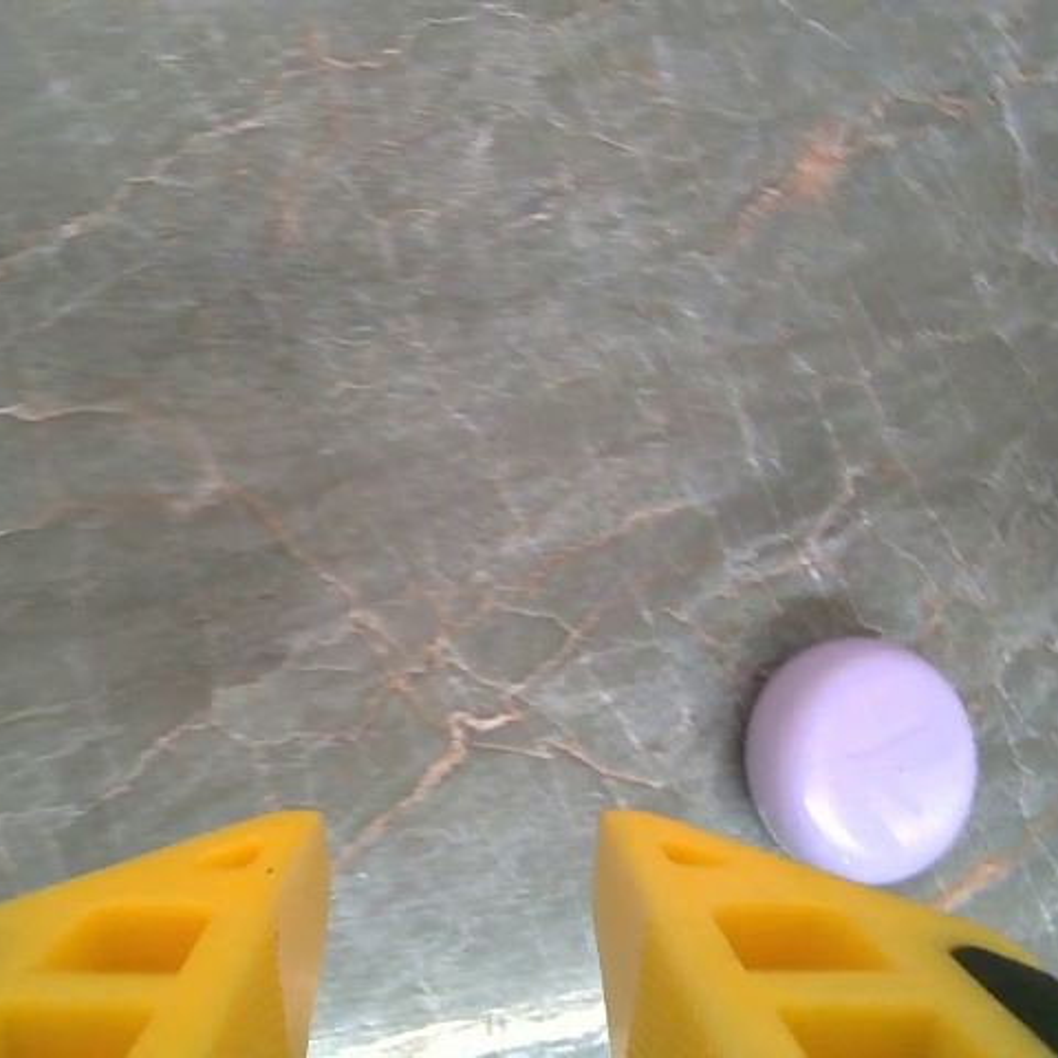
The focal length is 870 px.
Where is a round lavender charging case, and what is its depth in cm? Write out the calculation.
Location: (862, 754)
Opposite edges: (750, 721), (972, 795)
Size in pixels = sqrt((972 - 750)^2 + (795 - 721)^2) = 234 px
Real size: about 4.7 cm
Depth = focal length * real size / size in pixels = 870 * 4.7 / 234 = 17.5 cm
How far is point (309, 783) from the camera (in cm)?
16.2
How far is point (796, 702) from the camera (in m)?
0.170
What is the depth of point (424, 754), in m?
0.168
